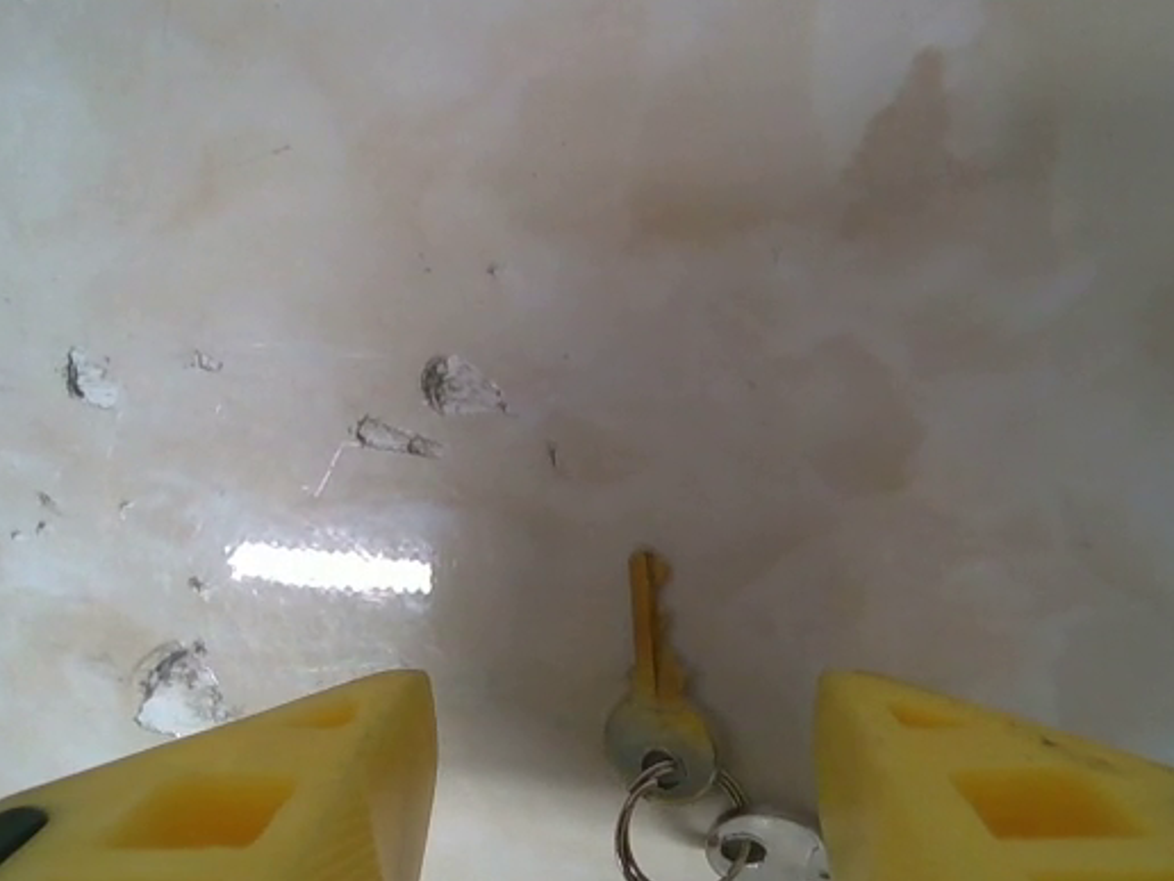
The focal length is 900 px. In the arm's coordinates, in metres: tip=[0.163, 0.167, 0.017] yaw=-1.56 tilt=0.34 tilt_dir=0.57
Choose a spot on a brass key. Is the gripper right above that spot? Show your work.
Brass key: at (649, 649)
Going straight down, the gripper lands at: (641, 667)
Gap right in the picture ~ 0.001 m
Gap up in the picture ~ 0.003 m
Picture right, in the arm's axes = (cos(yaw), sin(yaw)) = (cos(-1.56), sin(-1.56)) = (0.011, -1.000)
Picture up, in the arm's axes = (-sin(yaw), cos(yaw)) = (1.000, 0.011)
Move = gap right * picture right + gap up * picture up = 0.001 * (0.011, -1.000) + 0.003 * (1.000, 0.011) = (0.003, -0.001) m
New position = tip + move = (0.163, 0.167) + (0.003, -0.001) = (0.166, 0.166) m
Length of the move = sqrt(0.003**2 + (-0.001)**2) = 0.003 m
Lined up (within 0.02 m)? 0.003 < 0.02, so yes
